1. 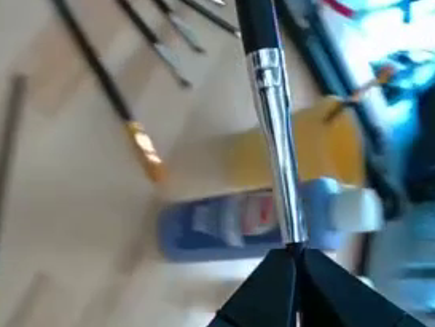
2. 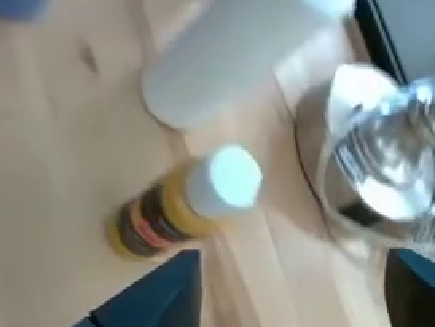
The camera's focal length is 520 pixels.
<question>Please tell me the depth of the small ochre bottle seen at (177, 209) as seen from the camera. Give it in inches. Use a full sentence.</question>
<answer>From where the picture was taken, the small ochre bottle seen at (177, 209) is about 8.9 inches away.</answer>
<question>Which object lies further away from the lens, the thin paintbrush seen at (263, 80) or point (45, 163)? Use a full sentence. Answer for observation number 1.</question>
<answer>Seen from the camera, of the thin paintbrush seen at (263, 80) and point (45, 163) the further one is point (45, 163).</answer>
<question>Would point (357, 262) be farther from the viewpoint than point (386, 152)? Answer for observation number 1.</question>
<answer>No.</answer>
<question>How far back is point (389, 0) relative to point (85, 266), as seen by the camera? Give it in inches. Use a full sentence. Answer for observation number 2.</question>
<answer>Subtracting the depth of point (85, 266) from that of point (389, 0) gives 78.9 inches.</answer>
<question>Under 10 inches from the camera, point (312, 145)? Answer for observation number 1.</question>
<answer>No.</answer>
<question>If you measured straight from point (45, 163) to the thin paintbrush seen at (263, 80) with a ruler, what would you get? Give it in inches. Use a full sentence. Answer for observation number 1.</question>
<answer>Measured point to point, point (45, 163) and the thin paintbrush seen at (263, 80) are 10.0 inches apart.</answer>
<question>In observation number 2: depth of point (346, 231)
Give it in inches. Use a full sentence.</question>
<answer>The camera sees point (346, 231) at a depth of 15.1 inches.</answer>
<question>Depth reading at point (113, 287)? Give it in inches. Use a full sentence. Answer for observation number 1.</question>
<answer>The distance between the lens and point (113, 287) is 14.1 inches.</answer>
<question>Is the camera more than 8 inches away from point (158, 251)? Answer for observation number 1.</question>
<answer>Yes.</answer>
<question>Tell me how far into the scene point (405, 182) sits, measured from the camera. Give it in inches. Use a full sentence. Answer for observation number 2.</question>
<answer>The distance from the camera to point (405, 182) is 14.9 inches.</answer>
